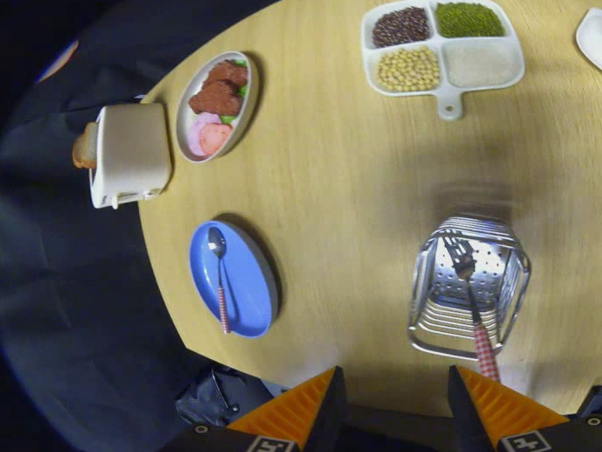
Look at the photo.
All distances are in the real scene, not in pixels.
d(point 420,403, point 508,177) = 36.0 cm
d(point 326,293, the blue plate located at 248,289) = 14.6 cm
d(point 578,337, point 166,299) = 84.1 cm
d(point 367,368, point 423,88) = 39.6 cm
